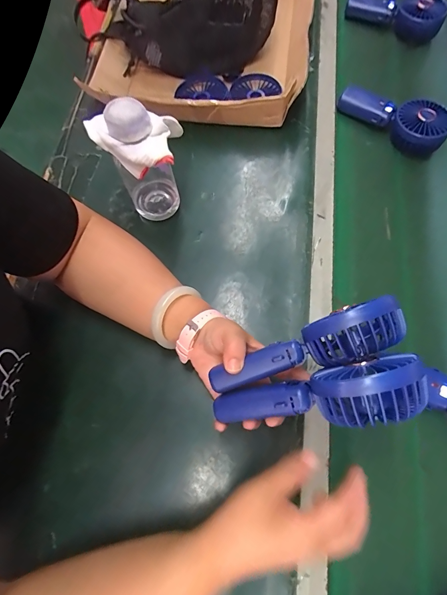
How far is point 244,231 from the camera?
0.472 m

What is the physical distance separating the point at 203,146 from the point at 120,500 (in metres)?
0.514

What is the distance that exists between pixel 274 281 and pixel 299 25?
1.511ft

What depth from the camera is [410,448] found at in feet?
1.169

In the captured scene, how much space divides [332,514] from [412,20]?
0.815 m

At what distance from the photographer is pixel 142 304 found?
371 mm

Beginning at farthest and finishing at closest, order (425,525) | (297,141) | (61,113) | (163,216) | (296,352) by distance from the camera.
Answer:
(61,113)
(297,141)
(163,216)
(425,525)
(296,352)

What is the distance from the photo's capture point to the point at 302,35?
55.7 cm

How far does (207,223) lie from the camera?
0.477 metres

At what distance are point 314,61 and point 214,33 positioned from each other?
183 millimetres

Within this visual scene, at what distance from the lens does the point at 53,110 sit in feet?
6.193

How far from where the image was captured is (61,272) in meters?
0.394

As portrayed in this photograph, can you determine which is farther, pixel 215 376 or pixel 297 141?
pixel 297 141

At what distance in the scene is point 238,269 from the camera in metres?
0.448

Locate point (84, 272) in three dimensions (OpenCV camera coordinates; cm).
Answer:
(-15.7, -2.6, 38.3)

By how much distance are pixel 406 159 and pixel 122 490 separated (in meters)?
0.634

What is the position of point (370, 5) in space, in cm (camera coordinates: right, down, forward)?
(27.9, -54.0, 63.0)

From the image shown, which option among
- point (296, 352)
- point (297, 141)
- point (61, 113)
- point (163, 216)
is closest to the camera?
point (296, 352)

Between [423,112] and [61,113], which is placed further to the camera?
[61,113]

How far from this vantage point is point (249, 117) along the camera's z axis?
1.716 ft

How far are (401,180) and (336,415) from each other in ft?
1.448

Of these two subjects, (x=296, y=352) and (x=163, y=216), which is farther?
(x=163, y=216)

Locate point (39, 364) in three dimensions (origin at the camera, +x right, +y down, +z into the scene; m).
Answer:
(-0.210, 0.080, 0.380)
